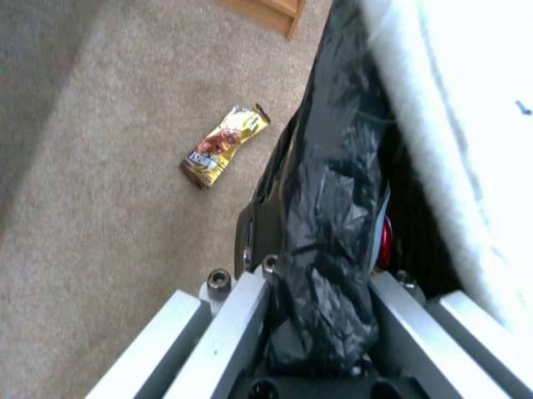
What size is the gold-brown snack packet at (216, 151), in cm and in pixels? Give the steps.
Actual size ≈ 19.4 cm
Opposite edges: (191, 179), (259, 105)
Apparent size = √((259 − 191)² + (179 − 105)²) = 100 px
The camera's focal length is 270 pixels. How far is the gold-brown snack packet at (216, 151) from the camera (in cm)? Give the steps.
Distance from the camera = focal length × actual size ÷ apparent size = 270 × 19.4 ÷ 100 = 52.4 cm
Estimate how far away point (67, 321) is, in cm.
40.1
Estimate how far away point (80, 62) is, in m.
0.521
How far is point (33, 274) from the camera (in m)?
0.404
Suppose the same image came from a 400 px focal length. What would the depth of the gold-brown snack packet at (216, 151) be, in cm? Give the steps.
Distance from the camera = focal length × actual size ÷ apparent size = 400 × 19.4 ÷ 100 = 77.6 cm
